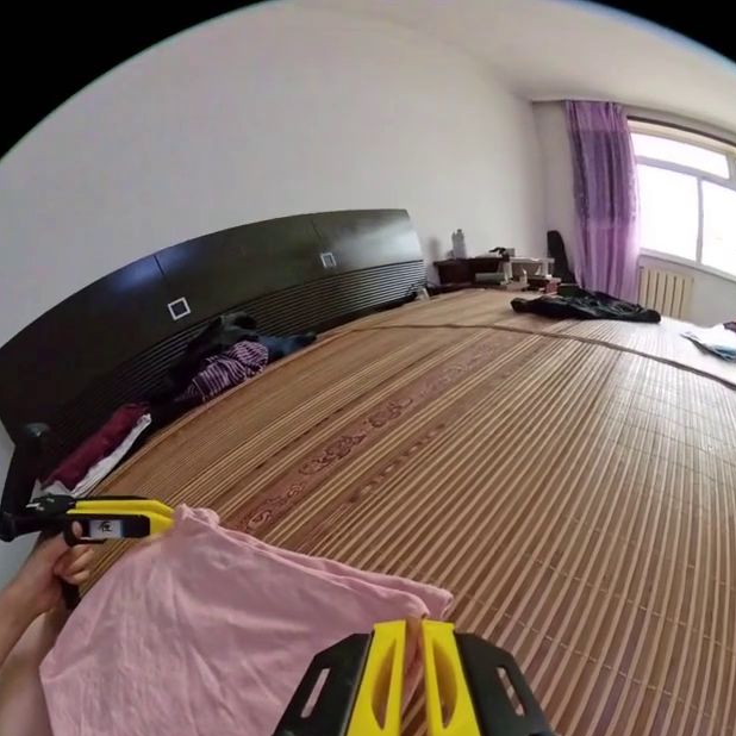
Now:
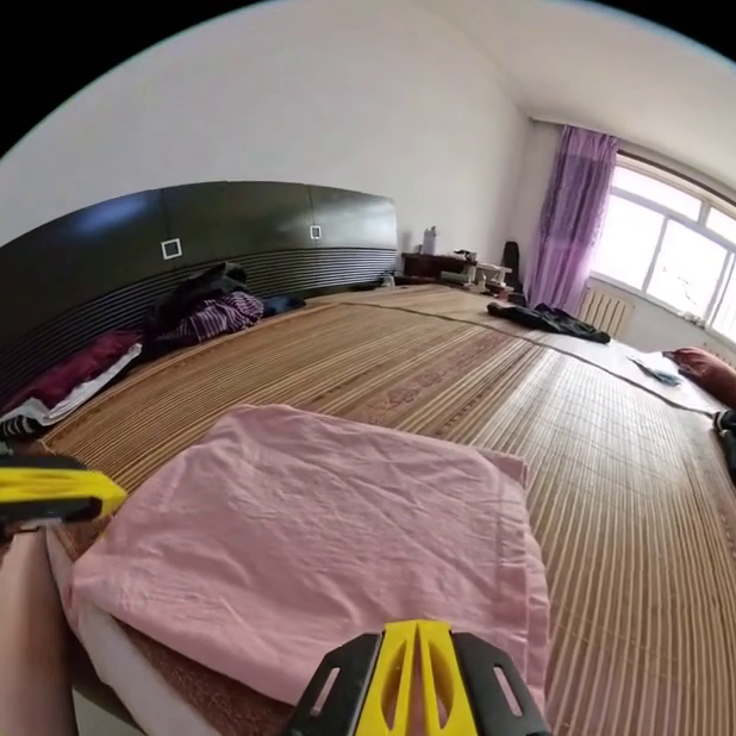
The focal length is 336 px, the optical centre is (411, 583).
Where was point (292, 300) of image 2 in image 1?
[299, 339]
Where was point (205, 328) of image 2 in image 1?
[208, 387]
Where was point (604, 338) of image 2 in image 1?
[653, 318]
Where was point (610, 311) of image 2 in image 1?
[669, 288]
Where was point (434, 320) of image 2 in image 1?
[438, 331]
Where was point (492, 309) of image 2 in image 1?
[516, 305]
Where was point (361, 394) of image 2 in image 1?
[301, 454]
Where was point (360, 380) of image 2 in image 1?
[310, 433]
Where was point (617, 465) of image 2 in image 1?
[625, 501]
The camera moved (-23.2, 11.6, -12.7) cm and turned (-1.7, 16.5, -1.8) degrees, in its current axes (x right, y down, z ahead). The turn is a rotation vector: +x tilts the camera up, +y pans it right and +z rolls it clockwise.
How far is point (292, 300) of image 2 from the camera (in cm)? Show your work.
Match in image 1: (299, 339)
Lens distortion: too large to triangulate
Depth by eye ~ 109.3 cm
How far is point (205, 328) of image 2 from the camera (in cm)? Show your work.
Match in image 1: (208, 387)
Lens distortion: too large to triangulate
Depth by eye ~ 80.8 cm
